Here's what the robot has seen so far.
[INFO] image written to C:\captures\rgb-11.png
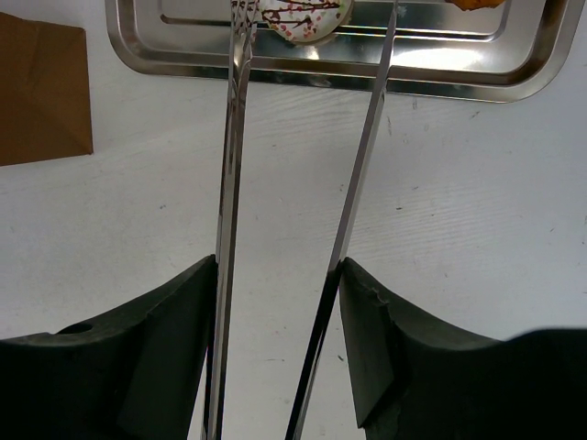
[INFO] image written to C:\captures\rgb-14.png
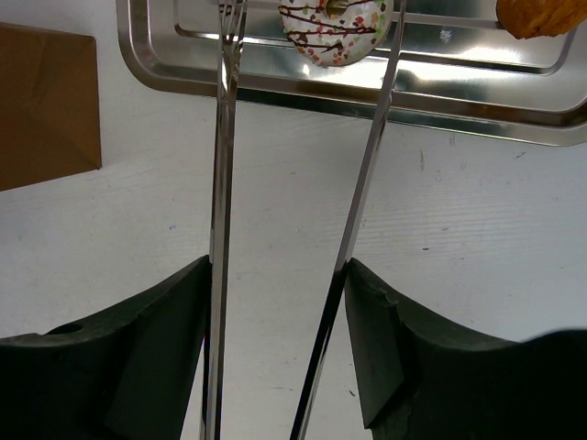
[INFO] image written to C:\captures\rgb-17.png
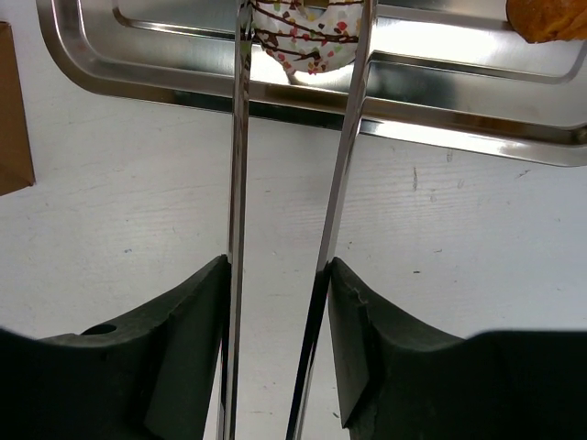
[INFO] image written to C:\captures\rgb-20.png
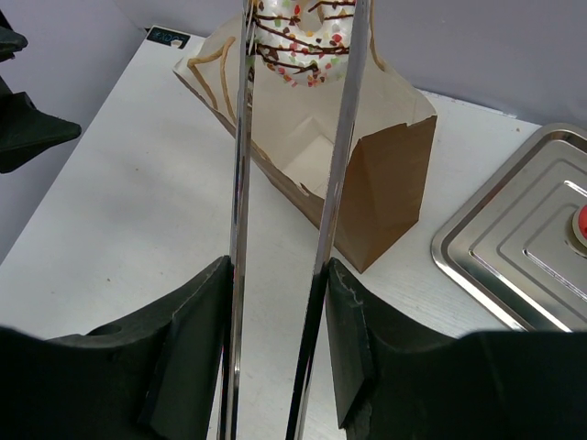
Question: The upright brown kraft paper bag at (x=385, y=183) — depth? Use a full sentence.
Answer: The depth at the upright brown kraft paper bag at (x=385, y=183) is 33.3 centimetres.

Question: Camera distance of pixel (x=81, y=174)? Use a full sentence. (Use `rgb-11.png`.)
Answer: Pixel (x=81, y=174) sits 36.1 centimetres from the camera.

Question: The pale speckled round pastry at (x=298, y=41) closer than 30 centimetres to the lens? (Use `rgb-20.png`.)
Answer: Yes

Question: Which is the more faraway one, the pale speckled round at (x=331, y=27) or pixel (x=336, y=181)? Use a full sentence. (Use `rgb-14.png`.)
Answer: Between the pale speckled round at (x=331, y=27) and pixel (x=336, y=181), the one lying at greater depth is pixel (x=336, y=181).

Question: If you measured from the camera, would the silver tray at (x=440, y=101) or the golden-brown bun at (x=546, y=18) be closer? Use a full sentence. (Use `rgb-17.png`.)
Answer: Depth-wise, of the silver tray at (x=440, y=101) and the golden-brown bun at (x=546, y=18), the nearer is the golden-brown bun.

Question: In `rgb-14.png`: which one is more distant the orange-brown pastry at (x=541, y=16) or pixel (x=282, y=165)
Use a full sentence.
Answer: In terms of distance to the camera, between the orange-brown pastry at (x=541, y=16) and pixel (x=282, y=165) the larger belongs to pixel (x=282, y=165).

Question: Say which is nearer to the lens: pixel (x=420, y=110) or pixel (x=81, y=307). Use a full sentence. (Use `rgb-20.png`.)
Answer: Between pixel (x=81, y=307) and pixel (x=420, y=110), the nearer to the camera turns out to be pixel (x=420, y=110).

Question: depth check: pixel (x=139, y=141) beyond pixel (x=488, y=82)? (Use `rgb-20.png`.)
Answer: Yes

